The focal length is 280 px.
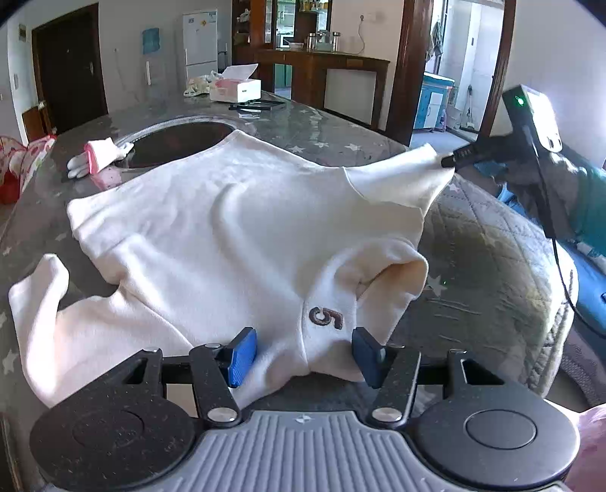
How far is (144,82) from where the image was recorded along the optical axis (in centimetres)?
293.5

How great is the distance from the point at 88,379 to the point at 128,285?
76 millimetres

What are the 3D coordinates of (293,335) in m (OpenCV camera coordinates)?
(-0.007, 0.041, 0.164)

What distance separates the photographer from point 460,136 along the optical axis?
9.663 feet

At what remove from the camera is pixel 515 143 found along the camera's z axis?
23.7 centimetres

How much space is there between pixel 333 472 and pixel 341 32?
285.5 centimetres

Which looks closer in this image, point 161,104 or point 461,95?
point 161,104

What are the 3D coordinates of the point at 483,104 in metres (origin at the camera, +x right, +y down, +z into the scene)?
(2.532, -2.303, 2.905)

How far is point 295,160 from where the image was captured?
0.344 metres

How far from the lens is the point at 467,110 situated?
3110mm

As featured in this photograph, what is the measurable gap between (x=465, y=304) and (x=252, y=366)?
0.169 meters

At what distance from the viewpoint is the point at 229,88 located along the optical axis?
597 mm

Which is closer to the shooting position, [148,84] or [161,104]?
[161,104]

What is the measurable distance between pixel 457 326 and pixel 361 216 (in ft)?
0.440

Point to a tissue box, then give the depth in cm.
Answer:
[237,89], 58.6 cm

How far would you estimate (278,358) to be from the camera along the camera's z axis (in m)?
0.153

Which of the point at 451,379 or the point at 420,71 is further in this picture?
the point at 420,71

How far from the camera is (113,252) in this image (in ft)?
0.670

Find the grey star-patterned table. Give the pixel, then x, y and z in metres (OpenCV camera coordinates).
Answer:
[314, 133], at (0.018, -0.235, 0.458)
